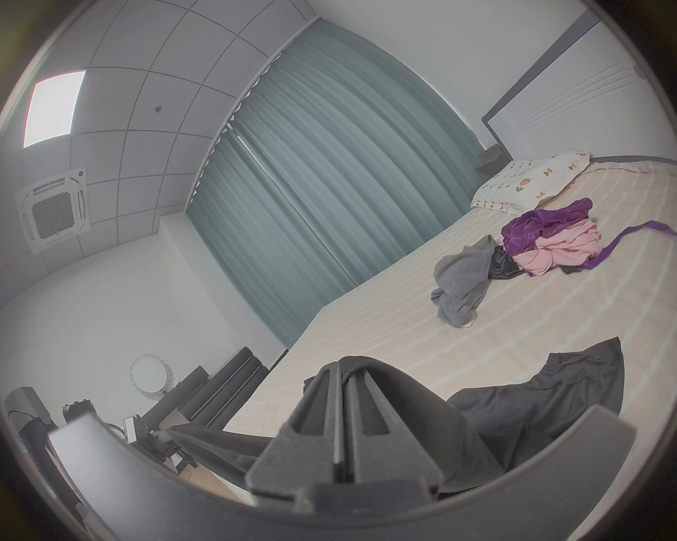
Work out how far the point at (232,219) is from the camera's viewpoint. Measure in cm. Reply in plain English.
In this image, the depth of the point at (232,219) is roughly 212.7 centimetres.

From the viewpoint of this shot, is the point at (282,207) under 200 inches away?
yes

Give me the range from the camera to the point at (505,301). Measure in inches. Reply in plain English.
In this image, the depth of the point at (505,301) is roughly 13.1 inches.

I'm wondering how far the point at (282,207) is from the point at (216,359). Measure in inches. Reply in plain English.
As the crow flies, the point at (216,359) to the point at (282,207) is 86.1 inches.

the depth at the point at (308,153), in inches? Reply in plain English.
The point at (308,153) has a depth from the camera of 61.0 inches.

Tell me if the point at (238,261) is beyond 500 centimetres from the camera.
no

